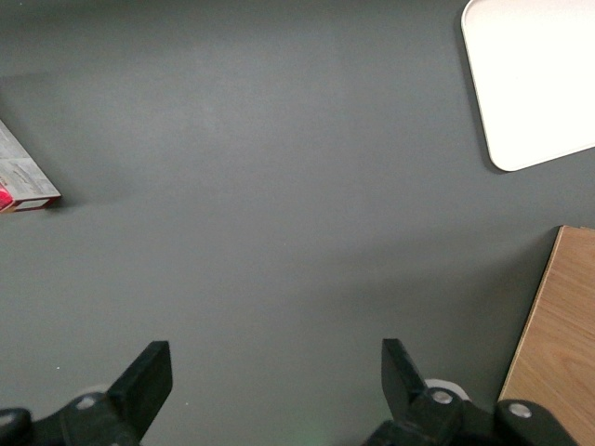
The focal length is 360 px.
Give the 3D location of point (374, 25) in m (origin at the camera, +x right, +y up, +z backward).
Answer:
(0.110, 0.301, -0.533)

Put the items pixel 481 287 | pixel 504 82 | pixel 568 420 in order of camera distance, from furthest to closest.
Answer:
1. pixel 481 287
2. pixel 504 82
3. pixel 568 420

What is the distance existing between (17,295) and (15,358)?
0.12m

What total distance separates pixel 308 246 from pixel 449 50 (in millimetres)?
369

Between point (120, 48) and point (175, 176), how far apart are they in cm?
20.5

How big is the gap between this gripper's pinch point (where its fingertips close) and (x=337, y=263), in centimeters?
44.2

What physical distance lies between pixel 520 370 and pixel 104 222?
28.63 inches

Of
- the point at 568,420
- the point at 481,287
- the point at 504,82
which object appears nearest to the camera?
the point at 568,420

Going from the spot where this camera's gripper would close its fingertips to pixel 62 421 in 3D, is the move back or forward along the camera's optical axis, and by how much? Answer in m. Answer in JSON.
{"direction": "back", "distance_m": 0.066}

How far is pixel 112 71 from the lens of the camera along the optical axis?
1.805 ft

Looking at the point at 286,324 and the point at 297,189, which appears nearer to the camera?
the point at 297,189

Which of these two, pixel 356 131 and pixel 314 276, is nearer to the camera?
pixel 356 131

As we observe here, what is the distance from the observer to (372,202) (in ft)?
1.90

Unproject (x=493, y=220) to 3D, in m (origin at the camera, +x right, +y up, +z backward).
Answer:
(0.313, 0.012, -0.582)

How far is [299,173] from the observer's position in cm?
57.4

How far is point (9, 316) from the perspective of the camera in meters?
0.62

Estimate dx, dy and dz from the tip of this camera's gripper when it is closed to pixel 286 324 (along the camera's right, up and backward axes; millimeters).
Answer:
(-11, -114, -457)

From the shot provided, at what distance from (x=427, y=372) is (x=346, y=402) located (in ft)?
0.51

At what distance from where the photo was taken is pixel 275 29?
0.54 meters

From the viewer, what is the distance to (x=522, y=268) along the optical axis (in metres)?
0.60

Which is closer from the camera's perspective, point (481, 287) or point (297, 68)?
point (297, 68)

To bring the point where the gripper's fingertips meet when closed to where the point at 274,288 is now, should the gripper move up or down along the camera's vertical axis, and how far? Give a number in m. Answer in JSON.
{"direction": "down", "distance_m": 0.050}

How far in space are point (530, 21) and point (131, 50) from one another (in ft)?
1.95

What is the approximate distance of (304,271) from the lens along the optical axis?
1.977 feet

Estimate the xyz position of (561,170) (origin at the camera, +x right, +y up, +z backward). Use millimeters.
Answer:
(414, 91, -566)

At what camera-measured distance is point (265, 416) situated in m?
0.65

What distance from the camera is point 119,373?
64.3 centimetres
